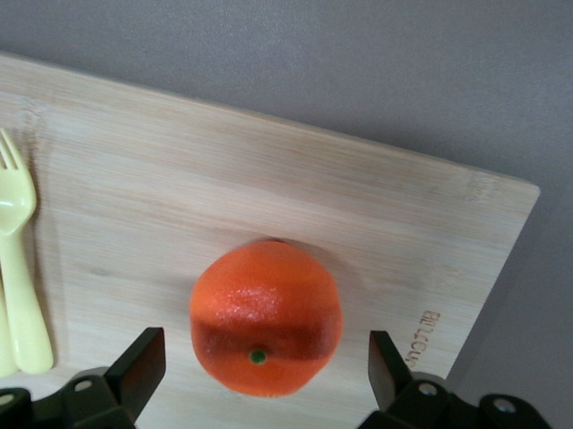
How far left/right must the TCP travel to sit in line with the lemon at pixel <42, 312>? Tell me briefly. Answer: I'd need a view that shows the lemon, and this one doesn't.
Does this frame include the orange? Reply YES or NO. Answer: YES
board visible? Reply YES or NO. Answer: YES
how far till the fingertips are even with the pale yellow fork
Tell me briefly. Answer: That'd be 1.4 inches.
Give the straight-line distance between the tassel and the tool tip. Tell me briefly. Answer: I can't see the tassel here.
